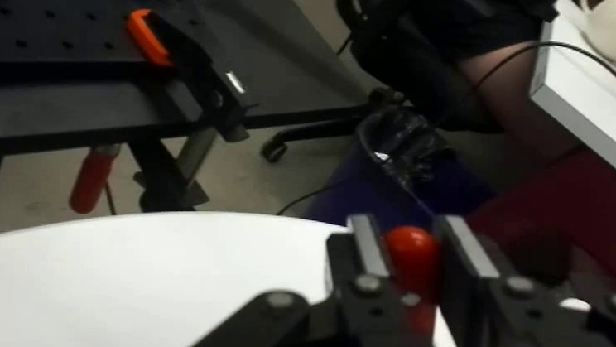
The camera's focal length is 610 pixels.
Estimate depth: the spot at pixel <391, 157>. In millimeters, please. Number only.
1220
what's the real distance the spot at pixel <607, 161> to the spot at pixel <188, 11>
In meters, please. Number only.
0.661
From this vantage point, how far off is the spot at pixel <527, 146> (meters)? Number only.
1.171
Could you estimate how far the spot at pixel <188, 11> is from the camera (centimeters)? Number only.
41.1
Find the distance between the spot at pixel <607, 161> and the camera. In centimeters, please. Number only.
84.4
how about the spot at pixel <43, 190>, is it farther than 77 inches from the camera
No
